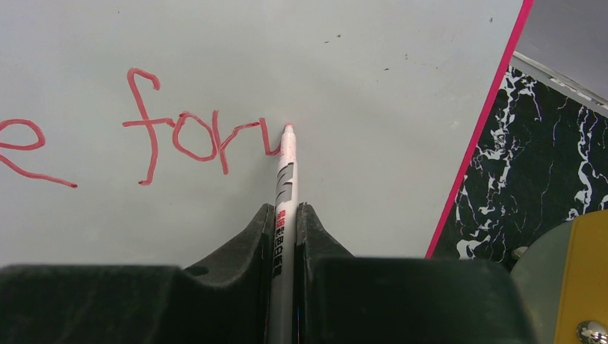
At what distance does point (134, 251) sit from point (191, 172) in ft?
0.257

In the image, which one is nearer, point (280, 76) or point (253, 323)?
point (253, 323)

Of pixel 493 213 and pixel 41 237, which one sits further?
pixel 493 213

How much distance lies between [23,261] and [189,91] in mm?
165

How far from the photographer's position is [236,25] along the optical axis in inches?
5.77

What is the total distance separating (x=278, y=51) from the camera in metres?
0.156

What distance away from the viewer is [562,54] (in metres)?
0.462

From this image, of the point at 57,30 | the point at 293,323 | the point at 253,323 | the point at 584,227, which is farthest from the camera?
the point at 584,227

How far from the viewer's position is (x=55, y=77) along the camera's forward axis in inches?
5.77

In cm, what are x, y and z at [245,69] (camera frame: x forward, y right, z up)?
(15.9, -2.9, 5.1)

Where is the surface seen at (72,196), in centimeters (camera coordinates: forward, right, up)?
(18.5, -13.4, -1.4)

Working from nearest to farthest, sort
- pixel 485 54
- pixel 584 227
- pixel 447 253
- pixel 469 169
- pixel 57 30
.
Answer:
pixel 57 30, pixel 485 54, pixel 584 227, pixel 447 253, pixel 469 169

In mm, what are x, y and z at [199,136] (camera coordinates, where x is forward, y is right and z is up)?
(176, -57, 19)

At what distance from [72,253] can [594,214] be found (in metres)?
0.426

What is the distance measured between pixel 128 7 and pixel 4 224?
0.500ft

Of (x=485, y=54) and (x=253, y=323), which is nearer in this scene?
(x=253, y=323)

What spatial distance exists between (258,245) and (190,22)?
107 millimetres

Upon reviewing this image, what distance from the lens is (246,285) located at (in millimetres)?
66

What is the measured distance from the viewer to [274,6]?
145 millimetres

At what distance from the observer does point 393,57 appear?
16.8 cm

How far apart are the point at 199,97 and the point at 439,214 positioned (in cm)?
19.3

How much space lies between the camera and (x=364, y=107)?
182 mm

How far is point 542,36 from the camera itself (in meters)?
0.453
